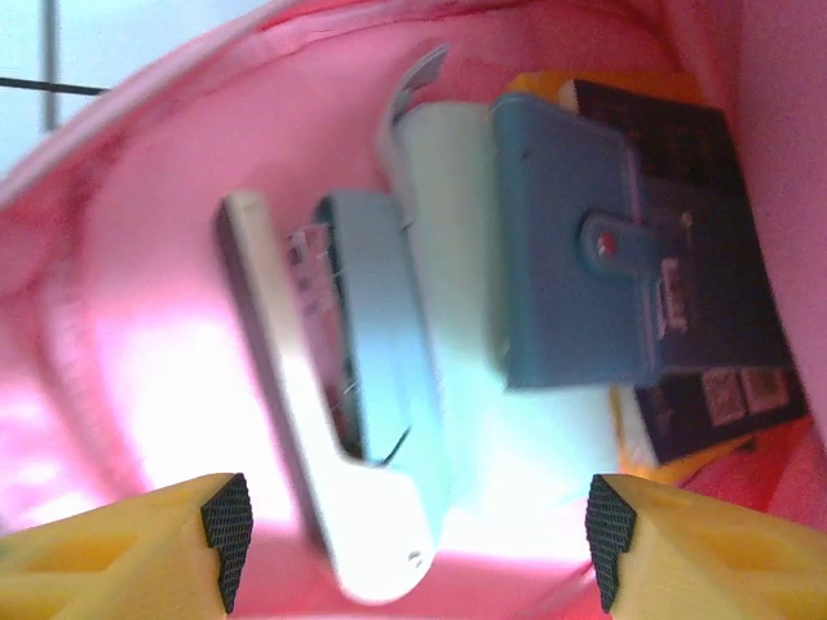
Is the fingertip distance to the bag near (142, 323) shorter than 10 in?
yes
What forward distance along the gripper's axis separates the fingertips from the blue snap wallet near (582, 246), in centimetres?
about 11.1 cm
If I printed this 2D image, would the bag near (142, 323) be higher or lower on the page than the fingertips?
higher
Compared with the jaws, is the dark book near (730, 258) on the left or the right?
right
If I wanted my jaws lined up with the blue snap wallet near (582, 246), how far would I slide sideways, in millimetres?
right: 61 mm
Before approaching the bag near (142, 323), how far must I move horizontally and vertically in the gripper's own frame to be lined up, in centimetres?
left: 10.8 cm, down: 2.1 cm
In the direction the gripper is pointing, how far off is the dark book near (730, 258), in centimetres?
about 16.6 cm
